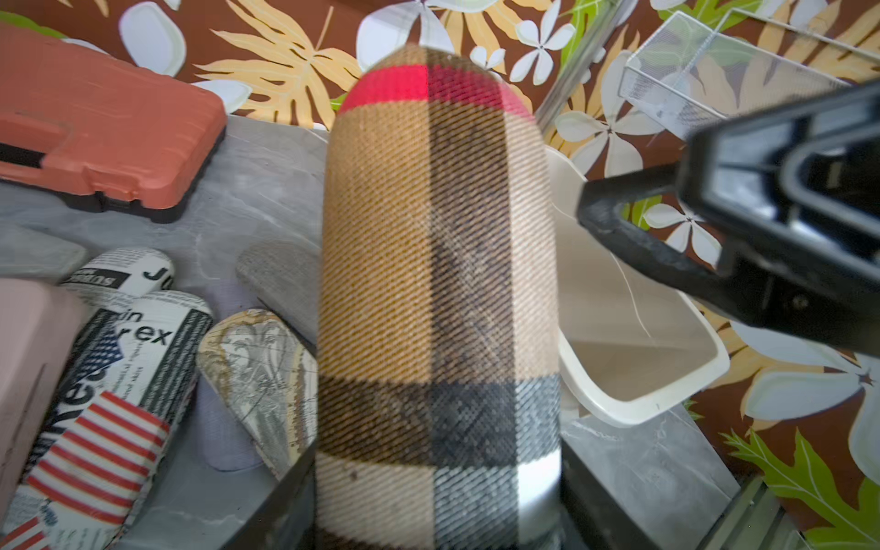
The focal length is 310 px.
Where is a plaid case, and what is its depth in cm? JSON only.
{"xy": [438, 459], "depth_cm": 5.8}
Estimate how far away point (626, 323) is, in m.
0.37
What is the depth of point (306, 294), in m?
0.27
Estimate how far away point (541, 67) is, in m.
0.67
